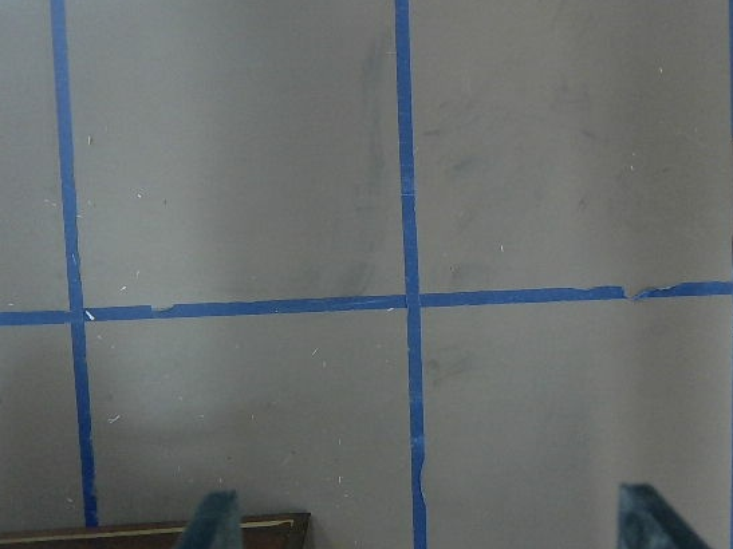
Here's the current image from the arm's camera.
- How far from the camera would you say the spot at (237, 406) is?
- I'd say 45.7 cm.
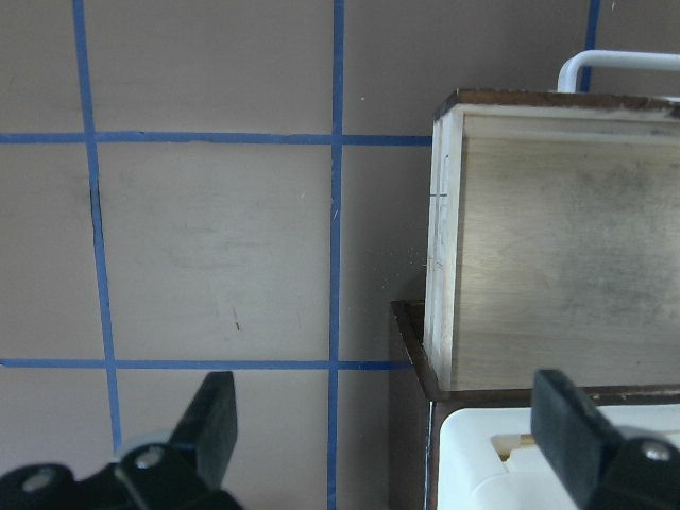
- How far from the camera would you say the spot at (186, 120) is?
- I'd say 47.8 cm.
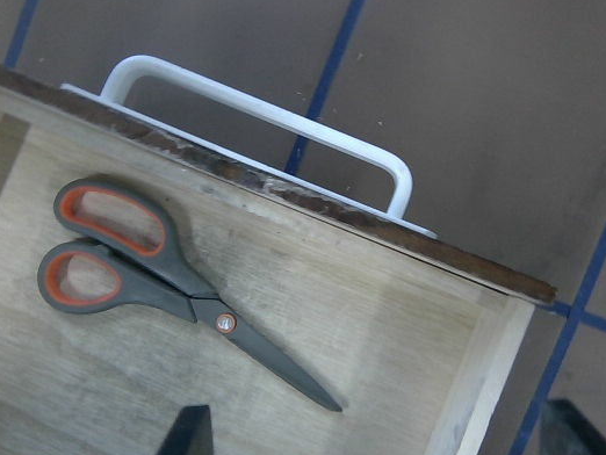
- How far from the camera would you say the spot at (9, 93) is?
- I'd say 25.4 cm.
